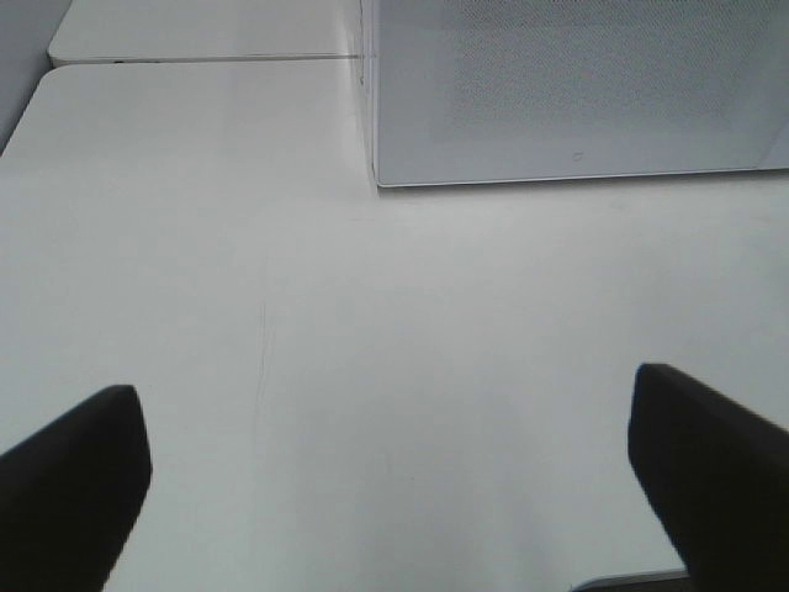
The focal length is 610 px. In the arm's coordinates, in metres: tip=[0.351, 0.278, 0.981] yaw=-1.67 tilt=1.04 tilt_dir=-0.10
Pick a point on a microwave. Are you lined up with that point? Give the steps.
Microwave: pixel (580, 85)
Spot straight below the gripper: below the image
Error right in the image ≈ 0.154 m
Error up in the image ≈ 0.366 m
Image right, in the arm's axes = (cos(yaw), sin(yaw)) = (cos(-1.67), sin(-1.67)) = (-0.099, -0.995)
Image up, in the arm's axes = (-sin(yaw), cos(yaw)) = (0.995, -0.099)
Move = error right × image right + error up × image up = 0.154 × (-0.099, -0.995) + 0.366 × (0.995, -0.099) = (0.349, -0.189) m
New position = tip + move = (0.351, 0.278) + (0.349, -0.189) = (0.700, 0.089) m
Distance to move = √(0.349² + (-0.189)²) = 0.397 m
Lined up (within 0.02 m)? 0.397 ≥ 0.02, so no
